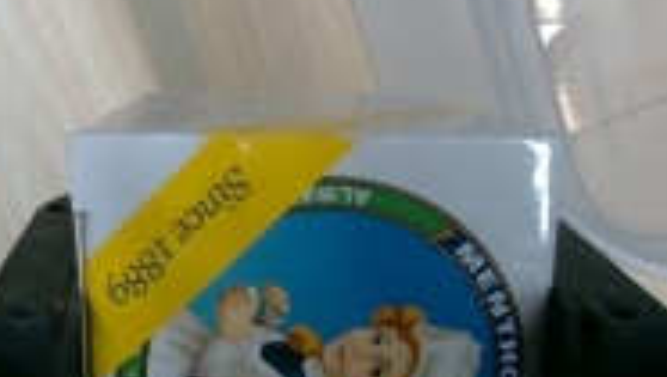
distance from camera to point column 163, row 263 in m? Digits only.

0.078

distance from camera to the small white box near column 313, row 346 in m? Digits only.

0.081

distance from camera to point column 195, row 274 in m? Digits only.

0.079

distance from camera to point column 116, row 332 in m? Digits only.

0.079

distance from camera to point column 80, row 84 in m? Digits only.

0.217

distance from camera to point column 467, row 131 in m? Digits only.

0.085

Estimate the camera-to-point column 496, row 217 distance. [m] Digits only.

0.082

